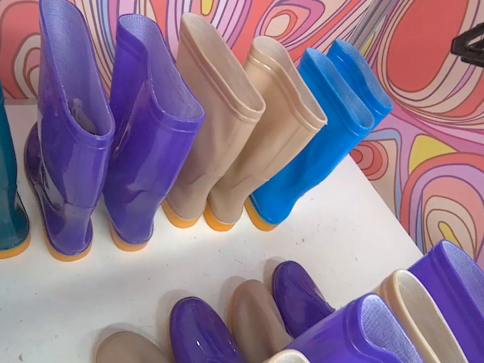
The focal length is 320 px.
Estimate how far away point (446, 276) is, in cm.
31.2
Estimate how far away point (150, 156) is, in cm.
32.9
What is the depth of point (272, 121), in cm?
41.6
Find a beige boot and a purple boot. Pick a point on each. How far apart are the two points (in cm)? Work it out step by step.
Beige boot: pixel (209, 68), depth ≈ 35.8 cm
Purple boot: pixel (70, 139), depth ≈ 26.0 cm
Difference in the image plane ≈ 14.4 cm
Depth difference = 35.8 − 26.0 = 9.8 cm
Straight-line distance = √(difference in the image plane² + depth difference²) = √(14.4² + 9.8²) = 17.4 cm
